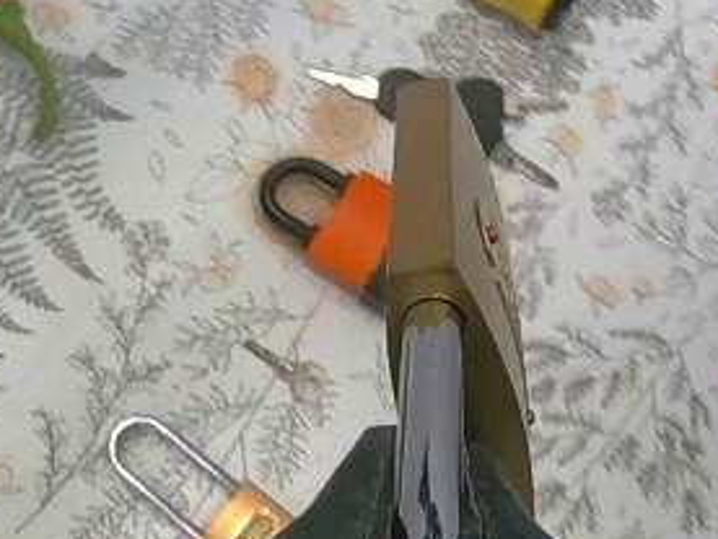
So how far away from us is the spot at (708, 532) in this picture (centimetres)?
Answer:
39.7
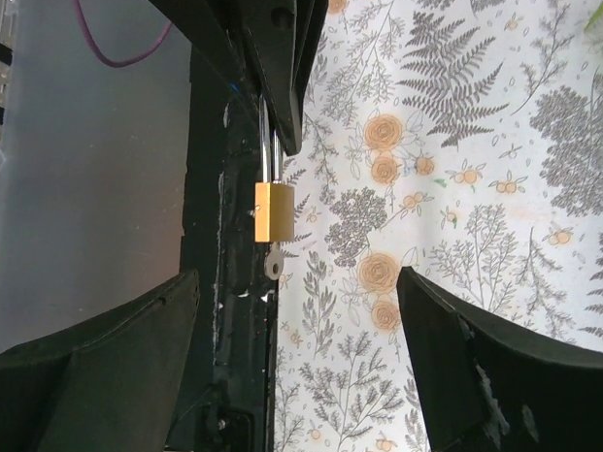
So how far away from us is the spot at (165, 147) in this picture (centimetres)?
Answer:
50.2
